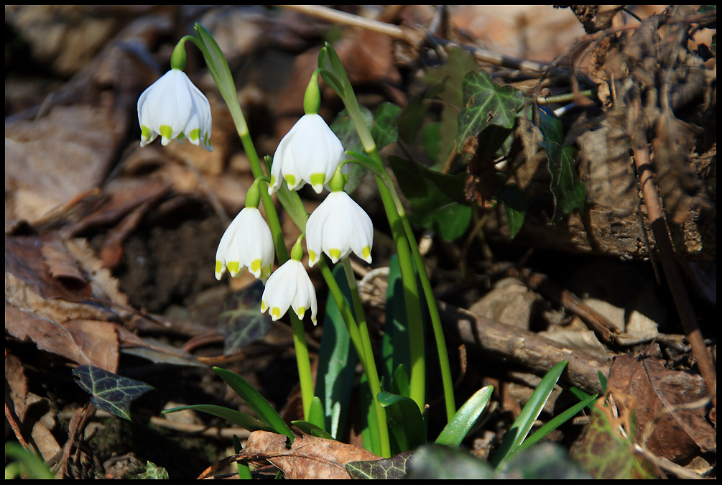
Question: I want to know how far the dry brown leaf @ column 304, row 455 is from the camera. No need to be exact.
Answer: 25 cm.

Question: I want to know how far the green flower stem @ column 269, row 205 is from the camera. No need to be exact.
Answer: 26 cm.

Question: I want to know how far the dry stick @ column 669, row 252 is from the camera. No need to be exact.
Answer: 25 cm.

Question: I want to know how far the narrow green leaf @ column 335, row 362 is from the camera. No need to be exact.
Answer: 32 cm.

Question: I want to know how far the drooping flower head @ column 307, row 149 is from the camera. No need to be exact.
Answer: 22 cm.

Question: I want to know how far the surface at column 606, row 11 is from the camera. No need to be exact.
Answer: 29 cm.

